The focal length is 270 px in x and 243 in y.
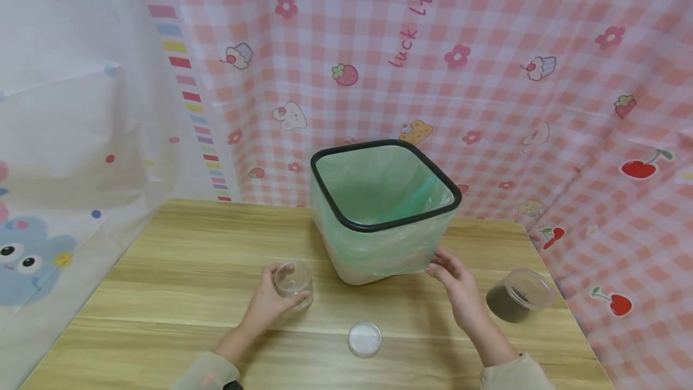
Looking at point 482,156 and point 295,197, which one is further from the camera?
point 295,197

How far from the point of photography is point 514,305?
58.1 cm

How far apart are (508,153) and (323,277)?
49.7 centimetres

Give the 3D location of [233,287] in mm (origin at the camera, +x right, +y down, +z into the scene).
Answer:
(-250, 223, 589)

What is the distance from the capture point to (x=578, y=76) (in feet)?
1.512

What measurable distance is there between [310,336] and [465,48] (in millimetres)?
628

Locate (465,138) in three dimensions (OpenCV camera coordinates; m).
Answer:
(0.240, -0.130, 0.559)

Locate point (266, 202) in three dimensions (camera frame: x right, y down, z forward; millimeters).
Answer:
(-232, 23, 760)

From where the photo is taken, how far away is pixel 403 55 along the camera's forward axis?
0.440 meters

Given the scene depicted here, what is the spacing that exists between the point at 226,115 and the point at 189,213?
0.379 m

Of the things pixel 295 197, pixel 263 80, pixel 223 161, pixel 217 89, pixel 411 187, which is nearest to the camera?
pixel 217 89

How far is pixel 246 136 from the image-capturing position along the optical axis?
0.554 meters

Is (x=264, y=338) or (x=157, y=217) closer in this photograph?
(x=264, y=338)

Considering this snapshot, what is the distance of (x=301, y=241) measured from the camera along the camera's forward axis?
686 millimetres

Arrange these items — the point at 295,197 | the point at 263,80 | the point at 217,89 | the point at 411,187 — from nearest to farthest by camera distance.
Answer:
1. the point at 217,89
2. the point at 263,80
3. the point at 411,187
4. the point at 295,197

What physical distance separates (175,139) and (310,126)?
0.307 m

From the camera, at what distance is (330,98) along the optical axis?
0.504 m

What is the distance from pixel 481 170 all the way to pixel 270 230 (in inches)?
21.22

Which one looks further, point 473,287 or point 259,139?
point 259,139

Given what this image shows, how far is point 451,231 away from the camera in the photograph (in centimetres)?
73.2

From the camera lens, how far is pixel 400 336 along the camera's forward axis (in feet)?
1.727

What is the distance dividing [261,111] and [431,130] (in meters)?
0.343

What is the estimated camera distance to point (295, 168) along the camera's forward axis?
64.9cm
